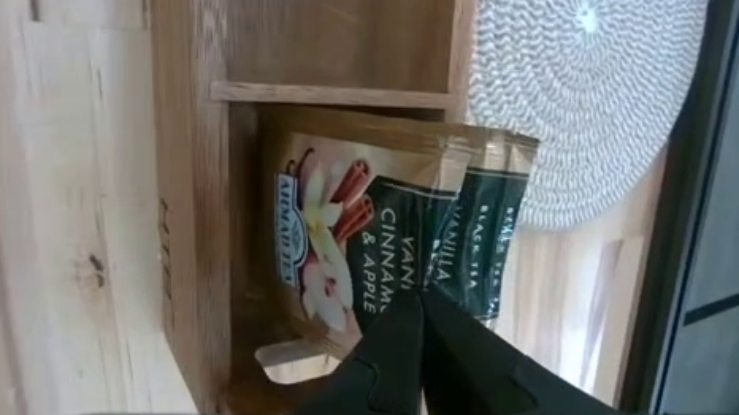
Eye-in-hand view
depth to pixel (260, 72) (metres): 0.161
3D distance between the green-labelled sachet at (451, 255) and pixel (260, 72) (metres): 0.082
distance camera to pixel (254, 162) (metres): 0.167
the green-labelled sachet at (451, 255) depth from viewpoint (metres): 0.134
